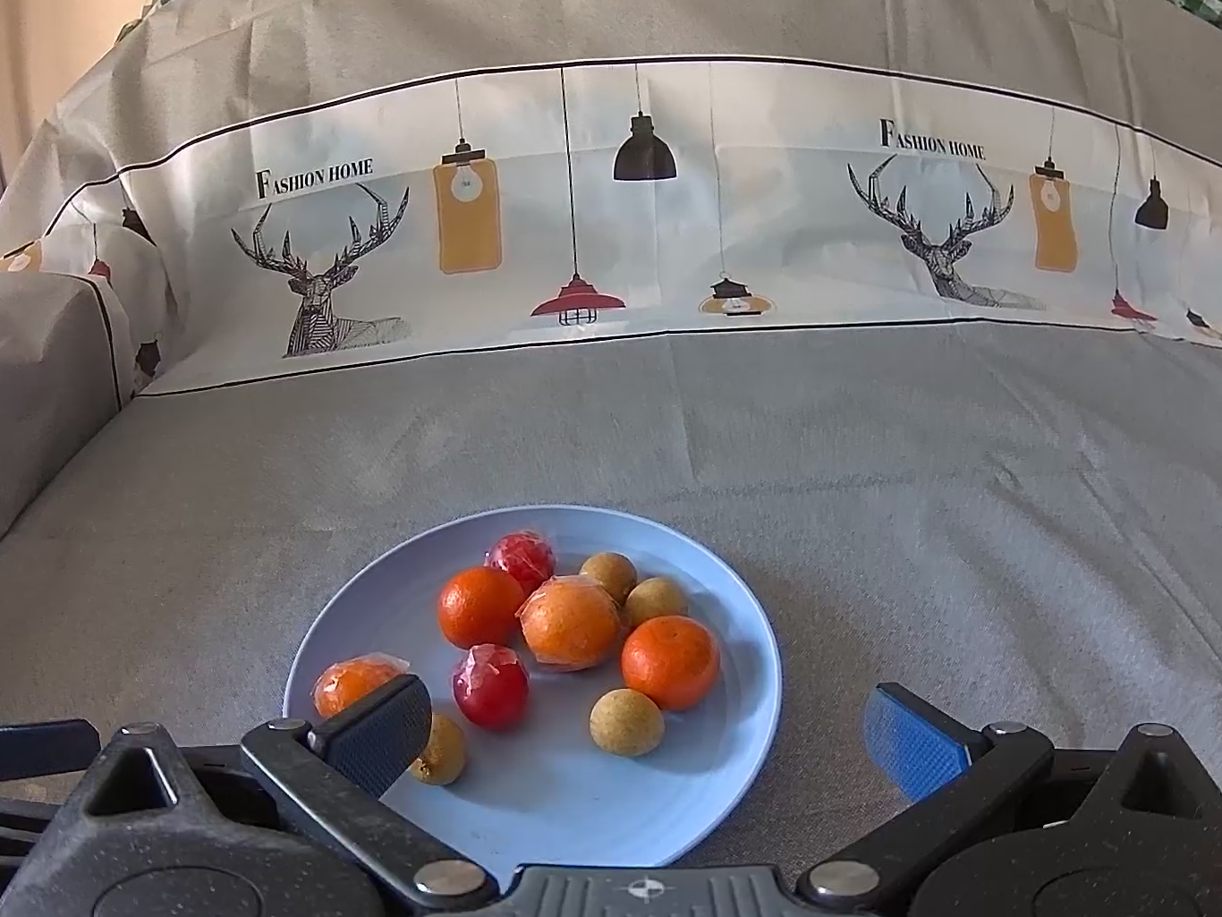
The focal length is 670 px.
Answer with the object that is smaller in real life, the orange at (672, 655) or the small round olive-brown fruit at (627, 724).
small round olive-brown fruit
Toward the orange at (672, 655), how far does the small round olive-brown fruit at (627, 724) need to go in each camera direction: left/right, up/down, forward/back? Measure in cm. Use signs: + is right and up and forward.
1.6, 2.3, 1.2
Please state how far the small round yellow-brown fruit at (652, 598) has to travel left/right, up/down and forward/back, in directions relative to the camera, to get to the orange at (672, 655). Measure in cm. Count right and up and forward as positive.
0.7, -1.8, -3.3
